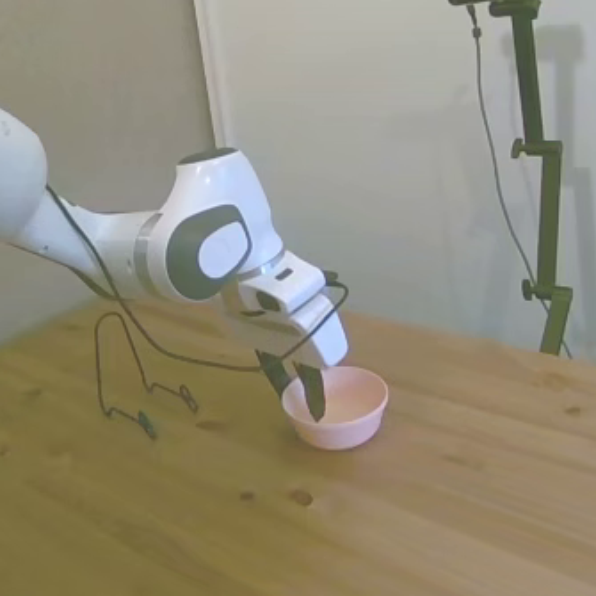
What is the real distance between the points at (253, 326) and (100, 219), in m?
0.222
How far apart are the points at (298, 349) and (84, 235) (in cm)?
26.3
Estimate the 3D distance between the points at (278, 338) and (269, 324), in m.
0.019
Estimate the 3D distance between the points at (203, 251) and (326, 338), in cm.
17.1
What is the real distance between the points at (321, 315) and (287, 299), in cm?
4.4
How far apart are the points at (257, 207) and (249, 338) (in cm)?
18.8
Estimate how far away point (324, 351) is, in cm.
73.8
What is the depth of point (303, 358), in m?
0.775
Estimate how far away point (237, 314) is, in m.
0.847
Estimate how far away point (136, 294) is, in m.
0.721
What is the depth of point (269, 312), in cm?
76.2
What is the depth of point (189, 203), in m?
0.700
